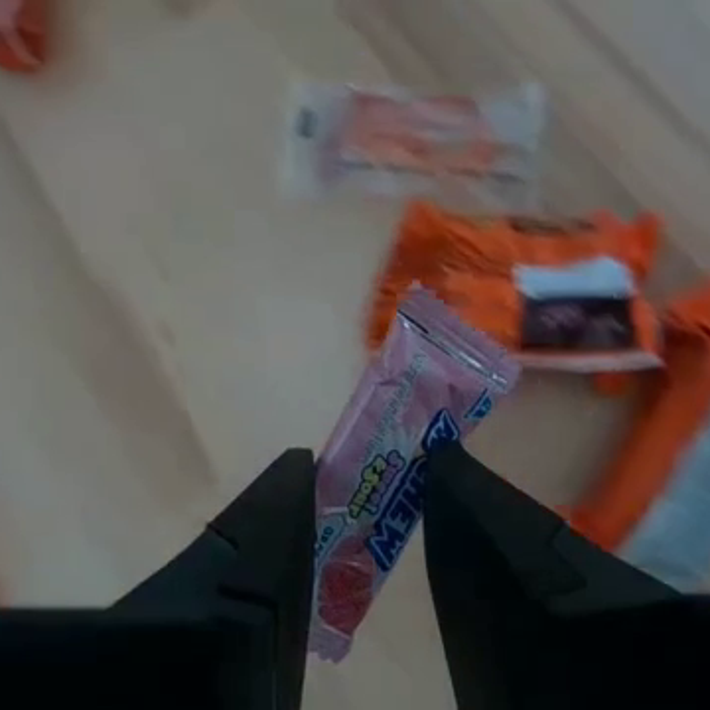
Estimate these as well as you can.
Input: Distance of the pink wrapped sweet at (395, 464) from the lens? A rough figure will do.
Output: 11 centimetres
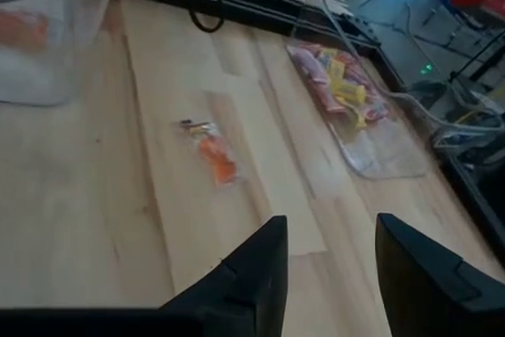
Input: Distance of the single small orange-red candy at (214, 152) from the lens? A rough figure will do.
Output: 31 centimetres
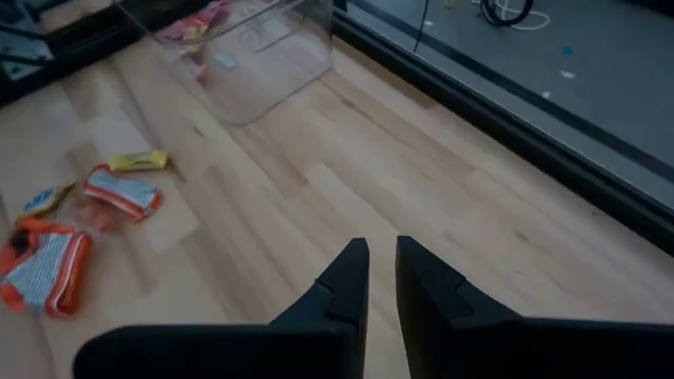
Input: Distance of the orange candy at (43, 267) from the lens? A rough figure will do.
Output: 26 centimetres
